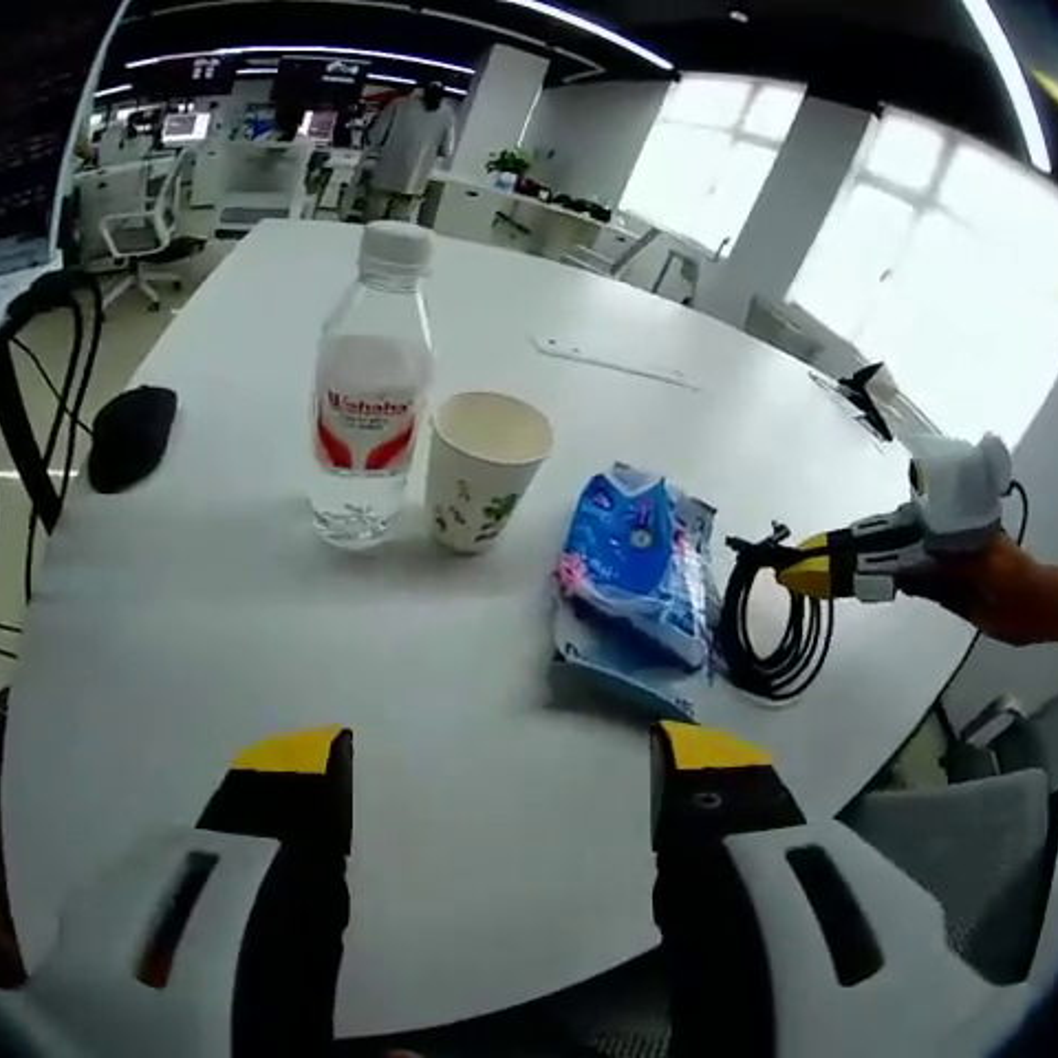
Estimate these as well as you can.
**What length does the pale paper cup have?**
Somewhere around 9.7 cm.

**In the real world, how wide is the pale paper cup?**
Looks like 5.6 cm.

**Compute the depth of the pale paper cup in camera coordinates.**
That's 28.3 cm.

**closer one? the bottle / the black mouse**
The bottle sits closer.

